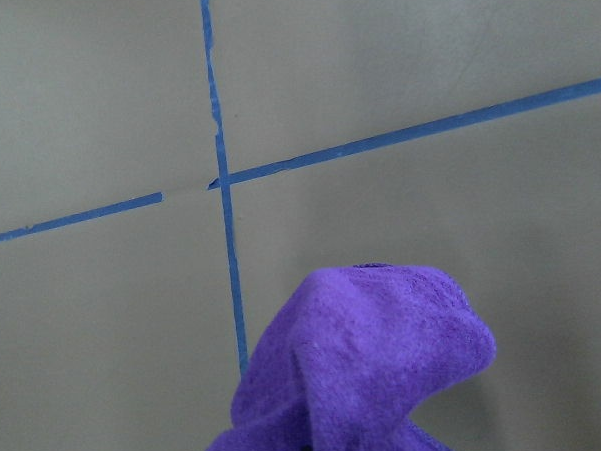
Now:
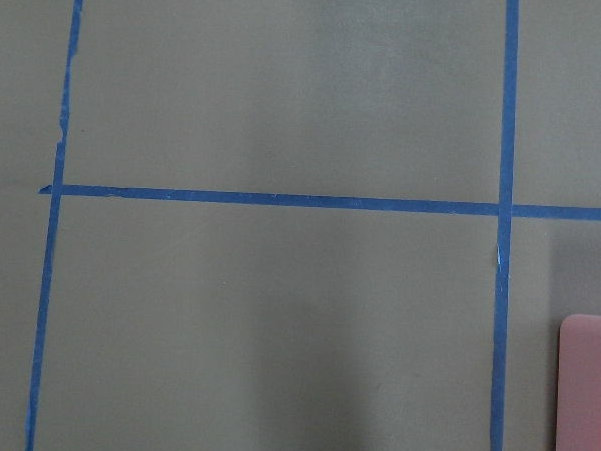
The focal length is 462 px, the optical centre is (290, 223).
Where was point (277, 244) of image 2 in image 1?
[479, 169]
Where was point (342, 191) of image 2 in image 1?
[546, 86]
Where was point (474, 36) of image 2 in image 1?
out of view
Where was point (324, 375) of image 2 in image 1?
[585, 306]
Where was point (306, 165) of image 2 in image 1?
[491, 71]
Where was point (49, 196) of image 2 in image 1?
[218, 189]
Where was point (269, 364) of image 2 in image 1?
[508, 308]
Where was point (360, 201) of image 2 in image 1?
[573, 90]
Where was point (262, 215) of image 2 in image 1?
[452, 142]
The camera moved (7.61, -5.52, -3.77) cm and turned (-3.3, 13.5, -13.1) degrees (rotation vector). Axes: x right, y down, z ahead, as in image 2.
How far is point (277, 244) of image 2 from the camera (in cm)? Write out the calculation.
Match in image 1: (479, 169)
Lens distortion: small
Without the rotation = (479, 169) rotated by (3.3, -13.5, 13.1) degrees = (372, 176)
Shift in x = 372 − 277 = 95 px
Pixels from centre = 372 − 290 = 82 px
Depth = (focal length × move right − pixels from centre × move ahead) / shift = (462 × 7.61 − 82 × (-3.77)) / 95 = (3515.82 − (-309.14)) / 95 = 3824.96 / 95 = 40.3 cm
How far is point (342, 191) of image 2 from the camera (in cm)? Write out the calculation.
Match in image 1: (546, 86)
Lens distortion: small
Without the rotation = (546, 86) rotated by (3.3, -13.5, 13.1) degrees = (446, 117)
Shift in x = 446 − 342 = 104 px
Pixels from centre = 446 − 290 = 156 px
Depth = (focal length × move right − pixels from centre × move ahead) / shift = (462 × 7.61 − 156 × (-3.77)) / 104 = (3515.82 − (-588.12)) / 104 = 4103.94 / 104 = 39.5 cm
